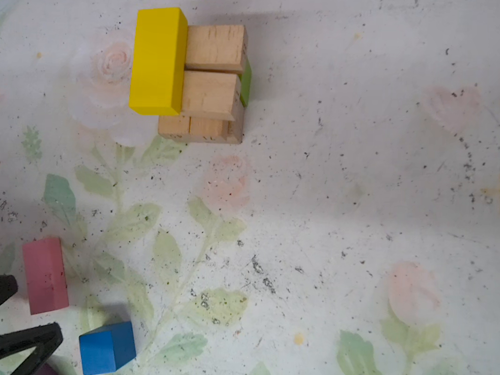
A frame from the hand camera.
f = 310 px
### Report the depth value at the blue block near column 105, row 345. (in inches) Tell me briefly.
Maybe 9.6 inches.

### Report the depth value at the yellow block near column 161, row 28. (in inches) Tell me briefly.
Maybe 7.7 inches.

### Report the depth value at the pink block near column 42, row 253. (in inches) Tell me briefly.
Maybe 11.1 inches.

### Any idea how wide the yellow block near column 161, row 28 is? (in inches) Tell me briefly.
1.3 inches, roughly.

